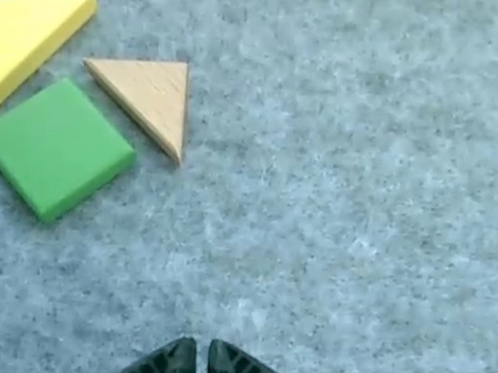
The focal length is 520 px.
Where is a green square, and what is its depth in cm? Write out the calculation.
Location: (55, 147)
Opposite edges: (23, 102), (91, 193)
Size in pixels = sqrt((91 - 23)^2 + (193 - 102)^2) = 114 px
Real size ≈ 3.5 cm
Distance from the camera = focal length * real size / size in pixels = 520 * 3.5 / 114 = 16.0 cm
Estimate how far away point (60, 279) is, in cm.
15.4
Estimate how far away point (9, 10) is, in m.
0.169
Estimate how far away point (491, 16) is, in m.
0.194
